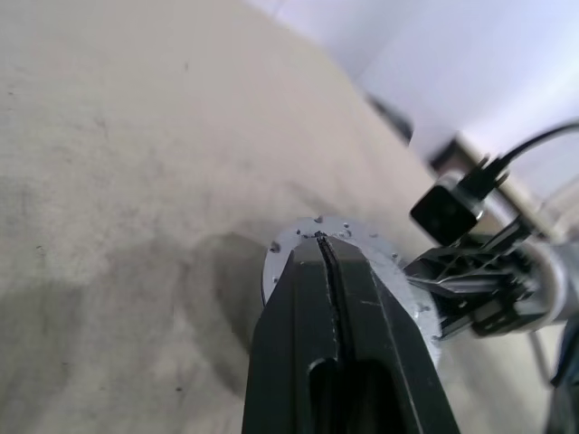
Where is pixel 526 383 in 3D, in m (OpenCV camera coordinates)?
(0.222, 0.158, 0.335)

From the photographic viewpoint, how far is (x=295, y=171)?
328 millimetres

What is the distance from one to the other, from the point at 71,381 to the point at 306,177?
0.252 m

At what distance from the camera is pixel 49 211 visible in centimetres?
15.0

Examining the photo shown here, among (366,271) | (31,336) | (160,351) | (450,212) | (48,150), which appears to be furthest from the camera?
(450,212)

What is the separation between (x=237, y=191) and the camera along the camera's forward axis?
24.9cm

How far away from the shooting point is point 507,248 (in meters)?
0.219

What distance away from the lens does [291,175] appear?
0.317m

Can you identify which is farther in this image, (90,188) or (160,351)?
(90,188)

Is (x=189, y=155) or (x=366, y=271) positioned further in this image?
(x=189, y=155)

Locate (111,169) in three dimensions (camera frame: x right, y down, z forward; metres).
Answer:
(-0.096, -0.026, 0.188)

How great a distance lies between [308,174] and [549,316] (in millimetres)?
215

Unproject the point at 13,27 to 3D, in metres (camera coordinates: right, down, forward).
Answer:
(-0.167, -0.115, 0.210)

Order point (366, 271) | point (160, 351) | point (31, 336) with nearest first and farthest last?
point (366, 271), point (31, 336), point (160, 351)

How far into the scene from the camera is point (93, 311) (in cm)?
13.5

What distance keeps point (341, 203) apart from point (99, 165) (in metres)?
0.219

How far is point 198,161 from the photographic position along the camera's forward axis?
242 millimetres

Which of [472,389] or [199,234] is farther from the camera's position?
[472,389]

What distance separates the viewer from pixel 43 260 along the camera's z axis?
0.443 ft

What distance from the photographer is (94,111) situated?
208mm

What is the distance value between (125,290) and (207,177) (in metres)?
0.107

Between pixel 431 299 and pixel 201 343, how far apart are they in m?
0.113

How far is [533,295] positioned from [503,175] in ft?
0.254
